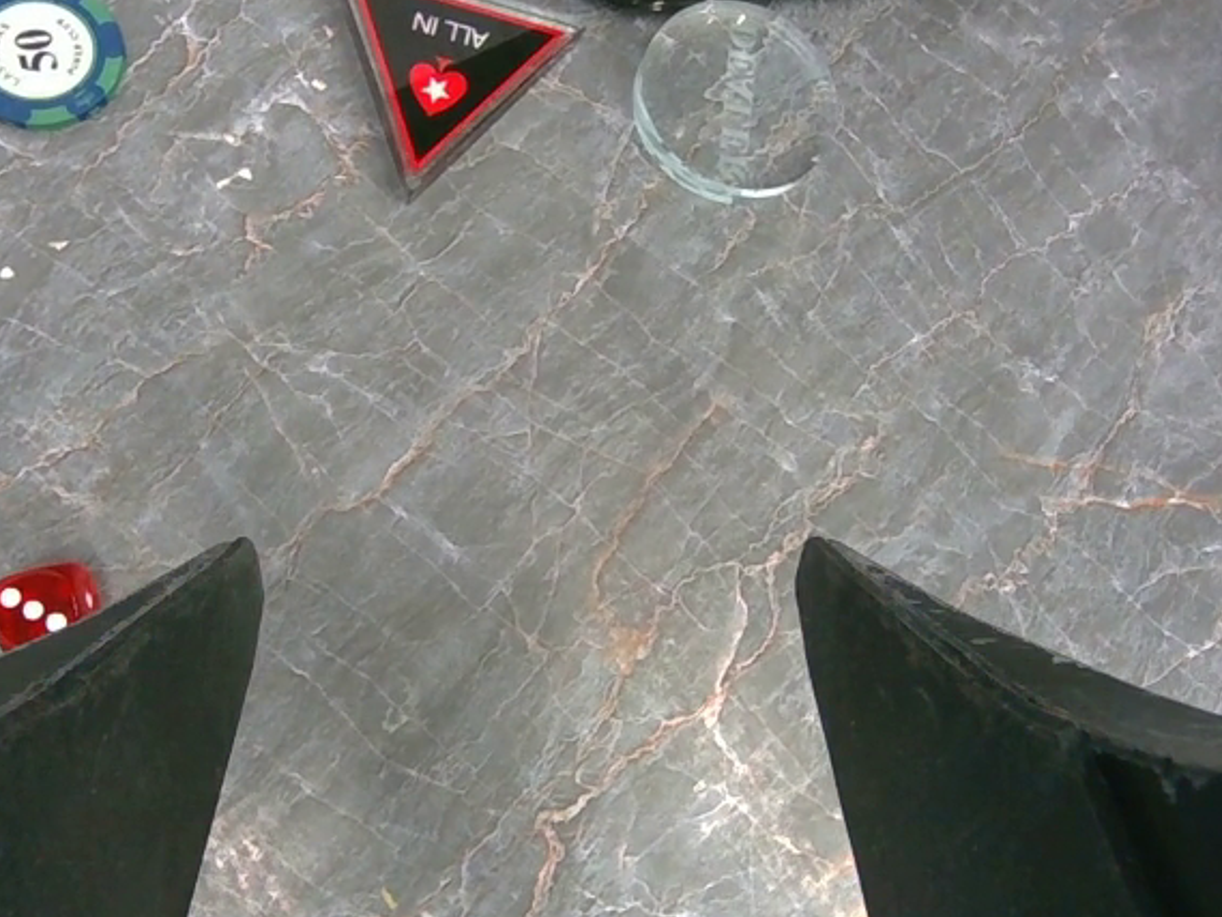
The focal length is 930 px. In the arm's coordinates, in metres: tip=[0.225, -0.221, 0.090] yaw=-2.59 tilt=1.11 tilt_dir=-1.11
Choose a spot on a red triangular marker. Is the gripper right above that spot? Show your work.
Red triangular marker: pixel (460, 48)
Where the gripper would land: (475, 598)
Error right in the image ≈ -0.007 m
Error up in the image ≈ 0.142 m
Image right, in the arm's axes = (cos(yaw), sin(yaw)) = (cos(-2.59), sin(-2.59)) = (-0.852, -0.524)
Image up, in the arm's axes = (-sin(yaw), cos(yaw)) = (0.524, -0.852)
Move = error right · image right + error up · image up = -0.007 · (-0.852, -0.524) + 0.142 · (0.524, -0.852) = (0.080, -0.117) m
Target = tip + move = (0.225, -0.221) + (0.080, -0.117) = (0.305, -0.338) m
Distance to move = √(0.080² + (-0.117)²) = 0.142 m
Lined up (within 0.02 m)? 0.142 ≥ 0.02, so no
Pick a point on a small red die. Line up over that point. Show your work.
Small red die: pixel (48, 595)
Where the gripper would land: (475, 598)
Error right in the image ≈ -0.092 m
Error up in the image ≈ -0.001 m
Image right, in the arm's axes = (cos(yaw), sin(yaw)) = (cos(-2.59), sin(-2.59)) = (-0.852, -0.524)
Image up, in the arm's axes = (-sin(yaw), cos(yaw)) = (0.524, -0.852)
Move = error right · image right + error up · image up = -0.092 · (-0.852, -0.524) + (-0.001) · (0.524, -0.852) = (0.078, 0.049) m
Target = tip + move = (0.225, -0.221) + (0.078, 0.049) = (0.303, -0.172) m
Distance to move = √(0.078² + 0.049²) = 0.092 m
Already lined up (within 0.02 m)? 0.092 ≥ 0.02, so no
